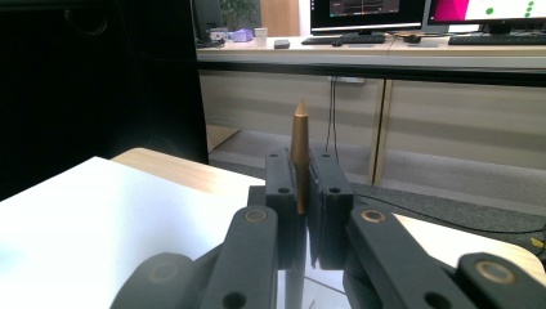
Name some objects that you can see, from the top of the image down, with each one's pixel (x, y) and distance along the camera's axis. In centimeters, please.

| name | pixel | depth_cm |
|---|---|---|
| black computer monitor | [327, 17] | 162.4 |
| purple box | [242, 35] | 192.8 |
| black keyboard | [486, 39] | 119.7 |
| black keyboard | [353, 39] | 149.2 |
| black computer mouse | [415, 39] | 133.1 |

